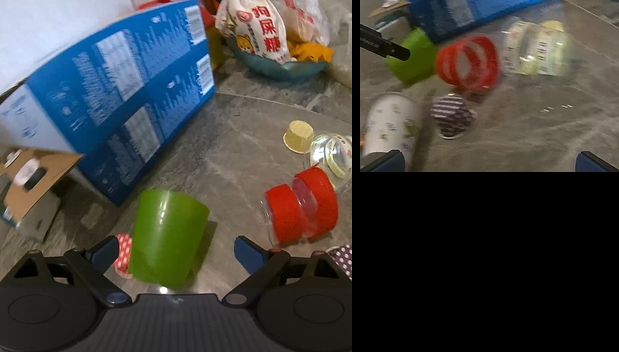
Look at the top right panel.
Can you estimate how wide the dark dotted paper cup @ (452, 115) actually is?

4.6 cm

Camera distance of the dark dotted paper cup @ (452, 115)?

29.6 cm

